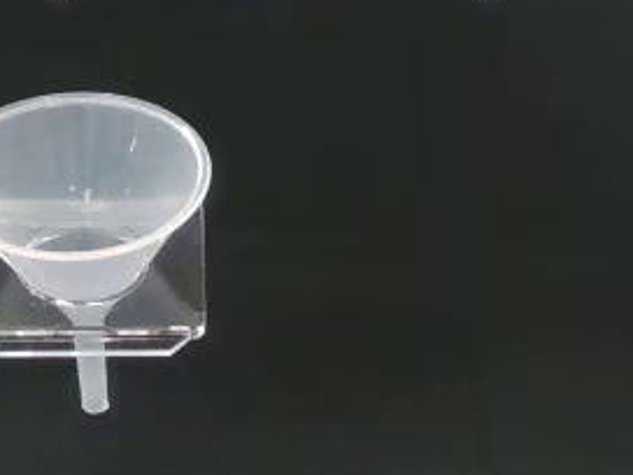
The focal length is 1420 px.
- camera-to-funnel seen at (73, 196) distance: 505 mm.
- the point at (420, 1) depth value: 1042 mm.
- how much farther the point at (326, 422) is than the point at (140, 168): 201 mm.
- the point at (510, 268) depth: 800 mm.
- the point at (15, 278) z distance from camera: 481 mm.
- the point at (19, 445) observed depth: 673 mm.
